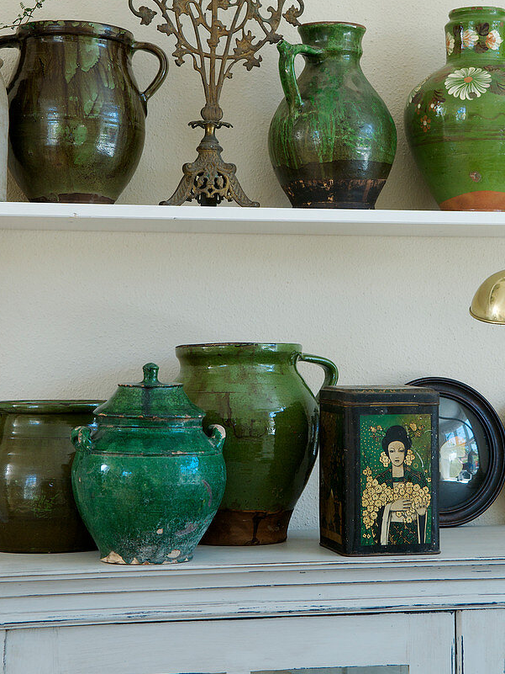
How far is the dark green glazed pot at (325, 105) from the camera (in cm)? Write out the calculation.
Endpoints: (332, 22), (332, 208)
Real size ~ 25.1 cm
Size in pixels = 208 - 22 = 186 px
Focal length ~ 910 px
Depth = focal length * real size / size in pixels = 910 * 25.1 / 186 = 122.8 cm
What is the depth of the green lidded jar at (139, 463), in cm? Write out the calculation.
Endpoints: (149, 362), (148, 564)
Real size ~ 23.6 cm
Size in pixels = sqrt((149 - 148)**2 + (564 - 362)**2) = 202 px
Depth = focal length * real size / size in pixels = 910 * 23.6 / 202 = 106.3 cm
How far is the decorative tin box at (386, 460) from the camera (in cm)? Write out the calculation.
Endpoints: (379, 387), (379, 554)
Real size ~ 20.9 cm
Size in pixels = 554 - 387 = 167 px
Depth = focal length * real size / size in pixels = 910 * 20.9 / 167 = 113.9 cm
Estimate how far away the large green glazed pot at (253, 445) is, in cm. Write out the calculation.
Endpoints: (257, 341), (257, 545)
Real size ~ 26.4 cm
Size in pixels = 545 - 341 = 204 px
Depth = focal length * real size / size in pixels = 910 * 26.4 / 204 = 117.8 cm
